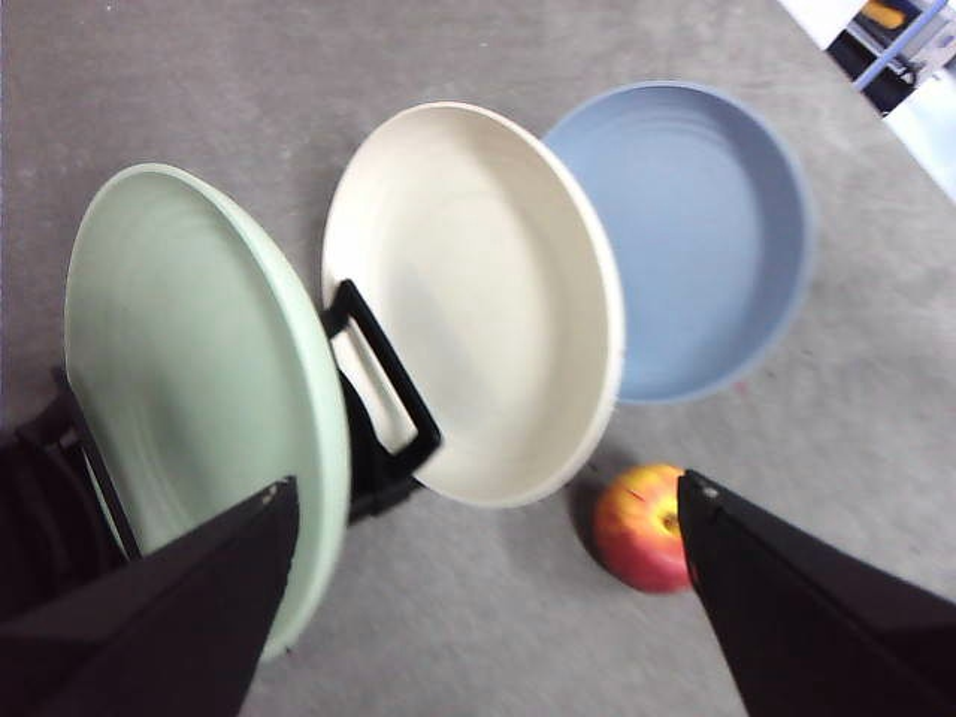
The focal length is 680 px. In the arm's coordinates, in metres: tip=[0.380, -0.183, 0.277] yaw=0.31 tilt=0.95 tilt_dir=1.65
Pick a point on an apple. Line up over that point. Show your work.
Apple: at (638, 544)
Going straight down, the gripper lands at: (327, 675)
Gap right in the image: about 0.160 m
Gap up in the image: about 0.068 m
Image right, in the arm's axes = (cos(yaw), sin(yaw)) = (cos(0.31), sin(0.31)) = (0.952, 0.305)
Image up, in the arm's axes = (-sin(yaw), cos(yaw)) = (-0.305, 0.952)
Move = gap right * image right + gap up * image up = 0.160 * (0.952, 0.305) + 0.068 * (-0.305, 0.952) = (0.132, 0.114) m
New position = tip + move = (0.380, -0.183) + (0.132, 0.114) = (0.512, -0.069) m
Distance to move = sqrt(0.132^2 + 0.114^2) = 0.174 m
Lined up before moving (within 0.02 m)? 0.174 >= 0.02, so no
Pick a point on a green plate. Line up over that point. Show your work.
Green plate: at (203, 377)
Going straight down, the gripper lands at: (327, 675)
Gap right in the image: about -0.075 m
Gap up in the image: about 0.096 m
Image right, in the arm's axes = (cos(yaw), sin(yaw)) = (cos(0.31), sin(0.31)) = (0.952, 0.305)
Image up, in the arm's axes = (-sin(yaw), cos(yaw)) = (-0.305, 0.952)
Move = gap right * image right + gap up * image up = -0.075 * (0.952, 0.305) + 0.096 * (-0.305, 0.952) = (-0.101, 0.069) m
New position = tip + move = (0.380, -0.183) + (-0.101, 0.069) = (0.279, -0.114) m
Distance to move = sqrt((-0.101)^2 + 0.069^2) = 0.122 m
Lined up before moving (within 0.02 m)? 0.122 >= 0.02, so no
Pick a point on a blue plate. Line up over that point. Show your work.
Blue plate: at (698, 193)
Going straight down, the gripper lands at: (327, 675)
Gap right in the image: about 0.185 m
Gap up in the image: about 0.272 m
Image right, in the arm's axes = (cos(yaw), sin(yaw)) = (cos(0.31), sin(0.31)) = (0.952, 0.305)
Image up, in the arm's axes = (-sin(yaw), cos(yaw)) = (-0.305, 0.952)
Move = gap right * image right + gap up * image up = 0.185 * (0.952, 0.305) + 0.272 * (-0.305, 0.952) = (0.093, 0.315) m
New position = tip + move = (0.380, -0.183) + (0.093, 0.315) = (0.473, 0.132) m
Distance to move = sqrt(0.093^2 + 0.315^2) = 0.328 m
Lined up before moving (within 0.02 m)? 0.328 >= 0.02, so no
